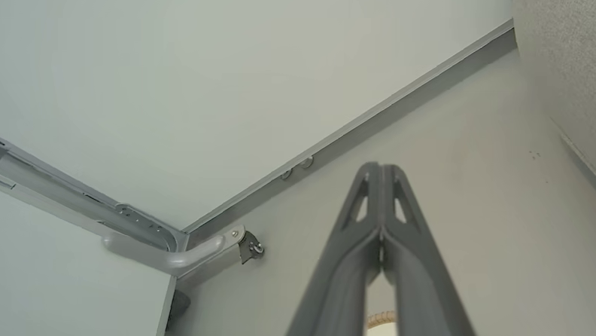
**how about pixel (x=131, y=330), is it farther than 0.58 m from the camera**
yep

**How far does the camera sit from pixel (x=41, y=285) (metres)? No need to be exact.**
0.71 m

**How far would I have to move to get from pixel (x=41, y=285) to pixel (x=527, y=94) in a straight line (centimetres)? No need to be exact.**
90 cm

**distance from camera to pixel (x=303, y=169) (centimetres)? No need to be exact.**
94 cm

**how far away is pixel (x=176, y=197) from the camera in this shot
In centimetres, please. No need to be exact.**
93 cm

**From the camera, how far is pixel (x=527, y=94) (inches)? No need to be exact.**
23 in

